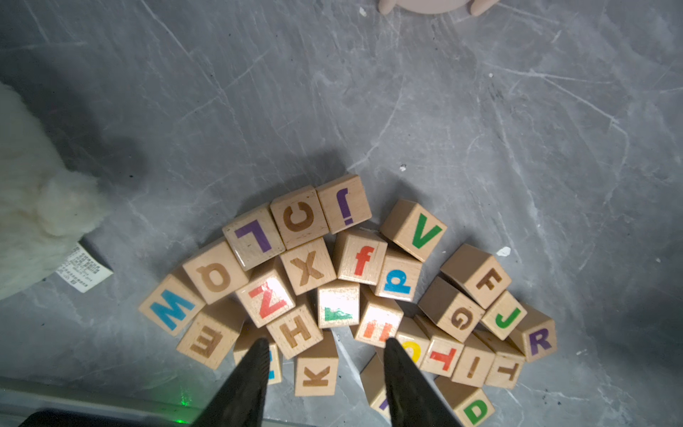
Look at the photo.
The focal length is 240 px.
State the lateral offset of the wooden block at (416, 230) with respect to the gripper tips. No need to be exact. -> Roughly 6 centimetres to the right for the wooden block at (416, 230).
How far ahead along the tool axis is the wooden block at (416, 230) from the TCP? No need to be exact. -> Something like 8 centimetres.
